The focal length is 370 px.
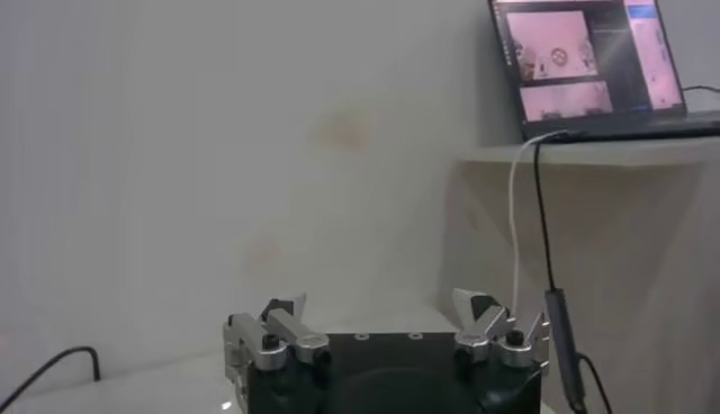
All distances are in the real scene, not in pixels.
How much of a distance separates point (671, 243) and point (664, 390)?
1.121ft

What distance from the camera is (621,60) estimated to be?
0.670 m

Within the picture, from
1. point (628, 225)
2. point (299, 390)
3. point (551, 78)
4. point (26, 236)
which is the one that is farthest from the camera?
point (628, 225)

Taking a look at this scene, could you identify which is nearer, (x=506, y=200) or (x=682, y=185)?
(x=506, y=200)

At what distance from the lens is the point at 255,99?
1.817 ft

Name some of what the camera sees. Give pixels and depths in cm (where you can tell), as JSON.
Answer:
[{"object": "laptop", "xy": [585, 61], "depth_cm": 64.8}, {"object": "hanging cable", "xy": [543, 225]}]

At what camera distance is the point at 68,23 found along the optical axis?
0.480 meters

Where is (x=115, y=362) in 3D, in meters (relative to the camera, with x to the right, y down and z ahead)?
(-0.365, 0.219, 0.541)

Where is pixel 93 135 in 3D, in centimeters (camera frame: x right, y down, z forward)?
(-36.9, -10.8, 50.4)

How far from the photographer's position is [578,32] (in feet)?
2.138

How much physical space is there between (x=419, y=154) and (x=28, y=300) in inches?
24.06

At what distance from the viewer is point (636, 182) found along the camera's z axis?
0.741m

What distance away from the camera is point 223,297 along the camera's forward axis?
572 mm

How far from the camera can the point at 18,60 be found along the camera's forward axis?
0.472 metres

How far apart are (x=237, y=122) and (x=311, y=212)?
17.4 centimetres

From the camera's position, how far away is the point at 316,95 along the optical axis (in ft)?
1.892

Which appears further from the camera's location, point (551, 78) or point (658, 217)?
point (658, 217)
